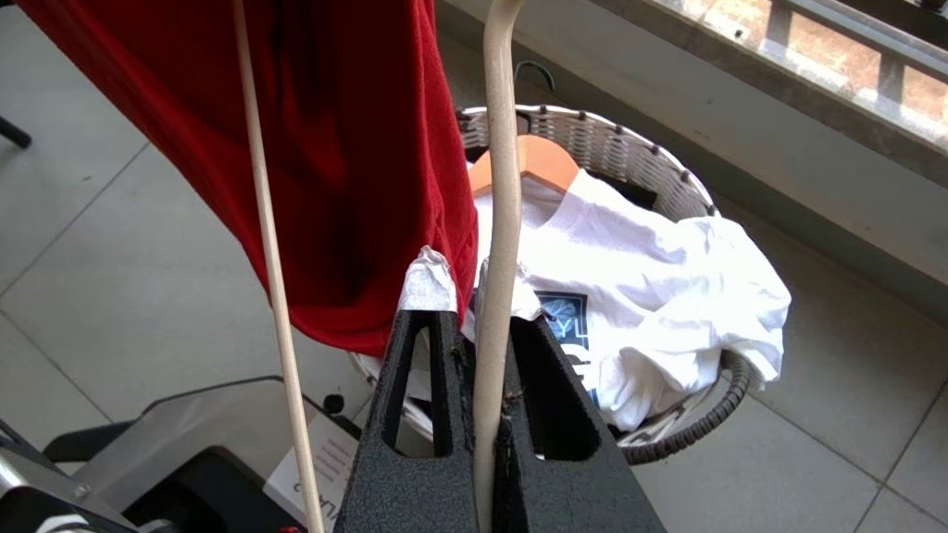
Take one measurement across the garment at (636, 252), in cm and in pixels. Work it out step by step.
Physical size ≈ 21.6 cm
Opposite edges: (592, 177), (712, 383)
Size in the image = √((712 - 592)² + (383 - 177)²) = 238 px
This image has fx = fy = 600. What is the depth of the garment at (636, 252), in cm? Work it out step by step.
Distance from the camera = focal length × physical size / size in the image = 600 × 21.6 / 238 = 54.5 cm
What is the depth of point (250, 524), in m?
0.609
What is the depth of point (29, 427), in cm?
94.0
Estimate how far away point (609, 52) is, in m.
0.826
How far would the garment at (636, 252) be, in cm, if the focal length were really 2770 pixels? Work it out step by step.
Distance from the camera = focal length × physical size / size in the image = 2770 × 21.6 / 238 = 251.4 cm
